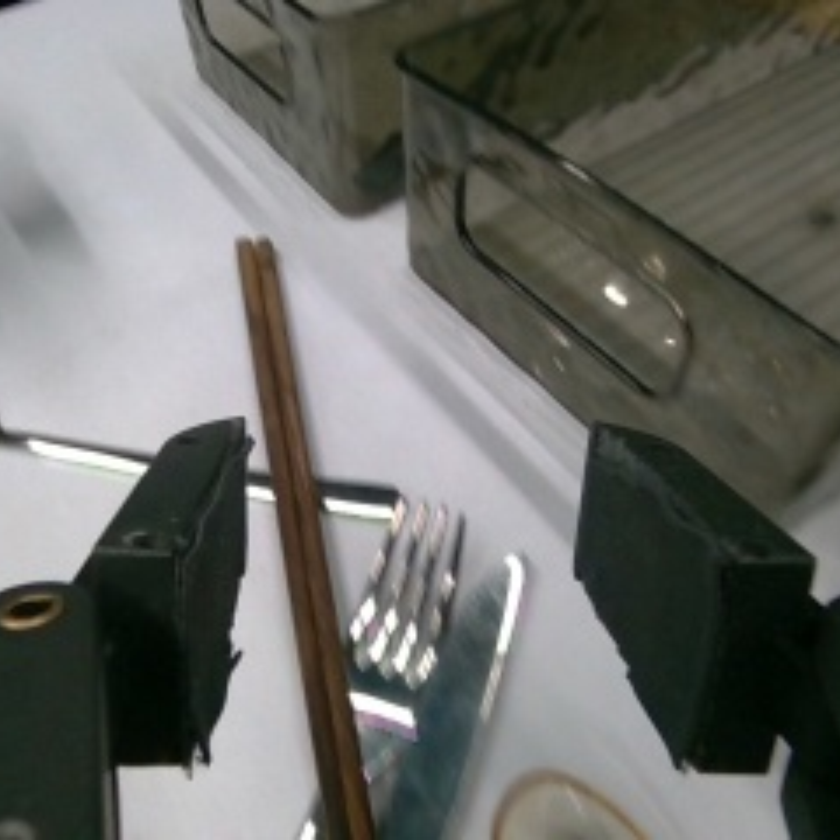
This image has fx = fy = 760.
direction to move the knife at (456, 708) to reach the wooden chopstick at (299, 526), left or right: left
Sliding the knife at (456, 708) over to the wooden chopstick at (299, 526) would move it in the image in this vertical direction: up.
Toward the fork at (397, 621), the knife at (456, 708) needs a camera-frame move of 12 millimeters to the left, 15 millimeters up and 18 millimeters forward.
